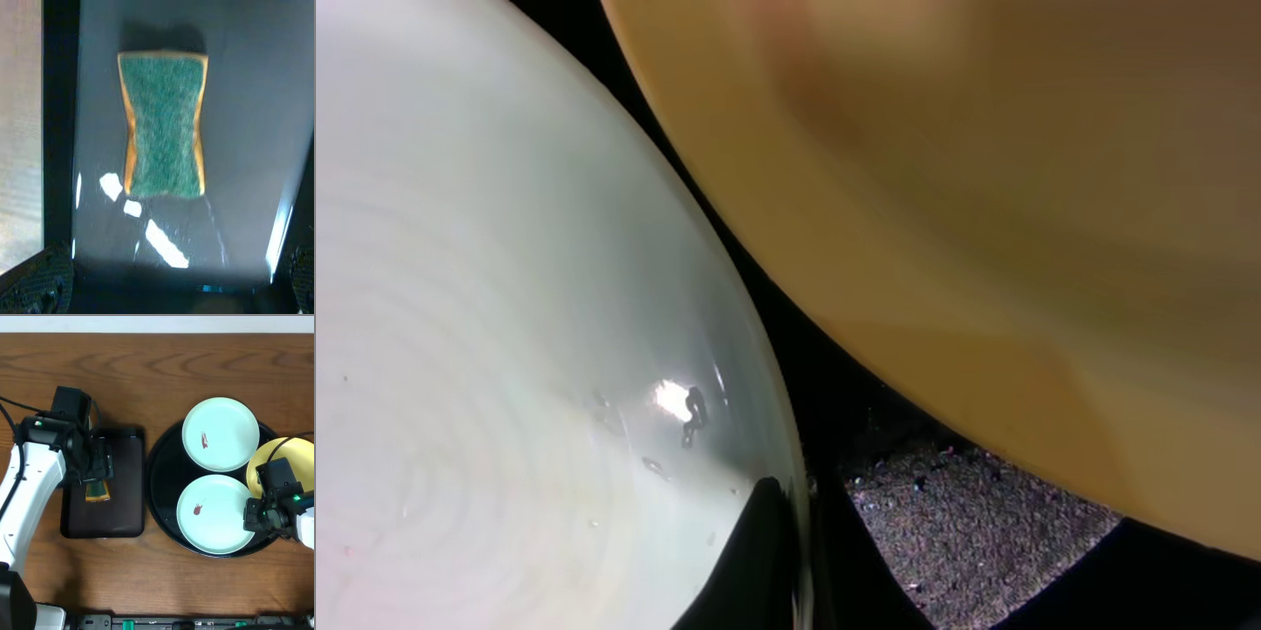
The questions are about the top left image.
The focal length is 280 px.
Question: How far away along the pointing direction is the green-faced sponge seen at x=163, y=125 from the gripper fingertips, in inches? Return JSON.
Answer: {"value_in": 3.7}

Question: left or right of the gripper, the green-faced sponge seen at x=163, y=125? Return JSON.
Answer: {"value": "left"}

